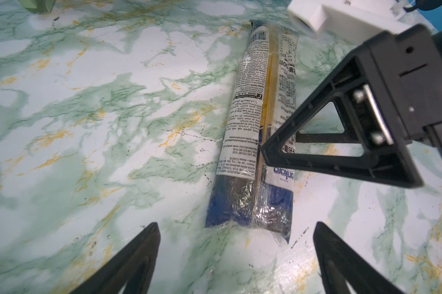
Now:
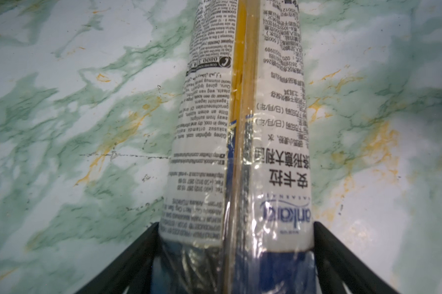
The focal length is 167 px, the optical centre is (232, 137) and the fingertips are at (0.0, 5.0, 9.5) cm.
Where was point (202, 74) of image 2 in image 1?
[247, 100]
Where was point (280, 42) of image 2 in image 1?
[286, 92]
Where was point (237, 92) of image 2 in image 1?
[263, 112]
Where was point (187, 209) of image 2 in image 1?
[238, 162]
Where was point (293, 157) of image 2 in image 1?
[288, 148]
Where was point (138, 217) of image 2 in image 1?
[197, 170]
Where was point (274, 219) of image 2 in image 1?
[278, 172]
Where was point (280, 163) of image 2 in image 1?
[282, 149]
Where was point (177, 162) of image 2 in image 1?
[232, 140]
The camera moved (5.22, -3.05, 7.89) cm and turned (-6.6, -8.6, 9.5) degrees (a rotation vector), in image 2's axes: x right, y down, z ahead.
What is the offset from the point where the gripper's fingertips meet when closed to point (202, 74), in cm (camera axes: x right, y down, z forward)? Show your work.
In image 1: (247, 100)
Lens distortion: small
With the camera's turn undone = (247, 100) rotated by (6.6, 8.6, -9.5) degrees = (265, 74)
Disparity in x = 265 - 202 = 63 px
Pixels from centre = 265 - 232 = 33 px
Depth = (focal length · move right - pixels from centre · move ahead) / disparity = (167 · 5.22 - 33 · 7.89) / 63 = (871.74 - 260.37) / 63 = 611.37 / 63 = 9.7 cm
Right of the camera ≈ -1.8 cm
Down from the camera ≈ -3.4 cm
From the fingertips = (right, down, depth) - fingertips = (-1.8, -3.4, 9.7) - (0.0, 5.0, 9.5) = (-1.8, -8.4, 0.2) cm
Between the fingers? no
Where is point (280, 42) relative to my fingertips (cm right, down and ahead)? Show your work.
In image 1: (286, 92)
Lens distortion: small
With the camera's turn undone = (286, 92) rotated by (6.6, 8.6, -9.5) degrees = (307, 56)
Disparity in x = 307 - 280 = 27 px
Pixels from centre = 307 - 232 = 75 px
Depth = (focal length · move right - pixels from centre · move ahead) / disparity = (167 · 5.22 - 75 · 7.89) / 27 = (871.74 - 591.75) / 27 = 279.99 / 27 = 10.4 cm
Right of the camera ≈ 3.0 cm
Down from the camera ≈ -5.6 cm
From the fingertips = (right, down, depth) - fingertips = (3.0, -5.6, 10.4) - (0.0, 5.0, 9.5) = (3.0, -10.6, 0.9) cm
Between the fingers? no
